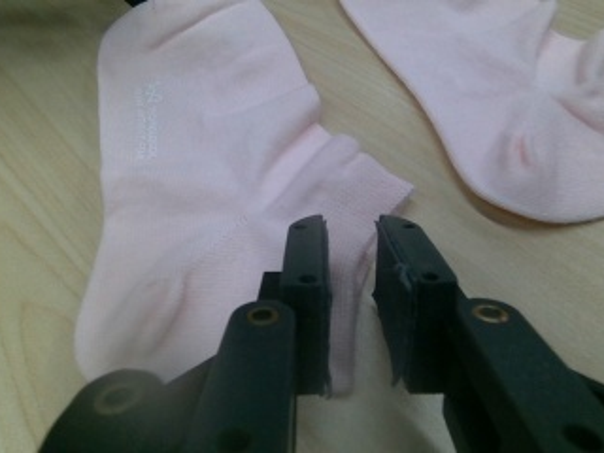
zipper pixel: no zipper visible
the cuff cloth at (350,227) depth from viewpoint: 113 mm
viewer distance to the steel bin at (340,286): can't see any steel bin
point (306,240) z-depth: 89 mm
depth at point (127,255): 112 mm
